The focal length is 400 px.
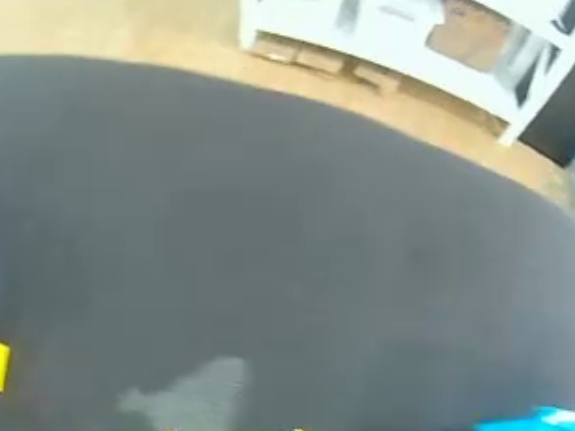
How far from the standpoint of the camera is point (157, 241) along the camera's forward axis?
0.799 feet

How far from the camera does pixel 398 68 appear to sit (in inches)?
52.77

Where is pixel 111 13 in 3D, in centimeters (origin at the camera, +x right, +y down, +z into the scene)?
(-81.5, -104.5, 163.4)

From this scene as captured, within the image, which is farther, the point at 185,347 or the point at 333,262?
the point at 333,262

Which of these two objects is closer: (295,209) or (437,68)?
(295,209)

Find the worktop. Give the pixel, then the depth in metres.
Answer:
[238,234], 0.252 metres

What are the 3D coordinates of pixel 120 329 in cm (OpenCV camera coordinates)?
(-9.9, 6.5, 21.2)

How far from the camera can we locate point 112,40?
59.65 inches

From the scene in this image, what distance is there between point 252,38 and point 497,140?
1028 mm

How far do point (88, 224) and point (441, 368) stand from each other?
250 mm

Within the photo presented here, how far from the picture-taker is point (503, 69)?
1419 mm

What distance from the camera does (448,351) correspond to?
0.23 metres

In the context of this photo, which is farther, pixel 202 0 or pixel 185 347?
pixel 202 0

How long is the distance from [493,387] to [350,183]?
173 millimetres

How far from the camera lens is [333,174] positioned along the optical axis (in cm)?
28.4

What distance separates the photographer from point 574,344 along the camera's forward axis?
24.1 cm

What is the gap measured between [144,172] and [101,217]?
45 millimetres

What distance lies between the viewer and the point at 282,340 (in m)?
0.22
